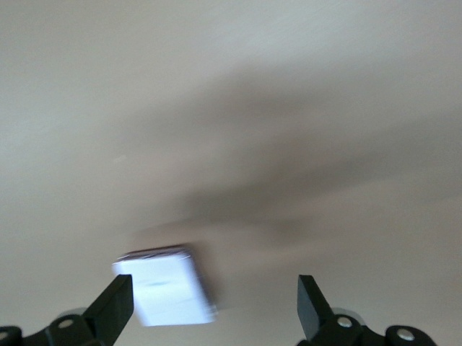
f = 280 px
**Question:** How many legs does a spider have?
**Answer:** Eight legs

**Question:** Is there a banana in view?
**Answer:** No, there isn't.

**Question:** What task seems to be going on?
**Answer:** Probably picking up or placing an object

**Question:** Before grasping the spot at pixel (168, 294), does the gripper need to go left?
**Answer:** Yes.

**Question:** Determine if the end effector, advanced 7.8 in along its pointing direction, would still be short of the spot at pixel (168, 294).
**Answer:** No.

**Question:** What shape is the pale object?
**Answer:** It looks roughly rectangular.

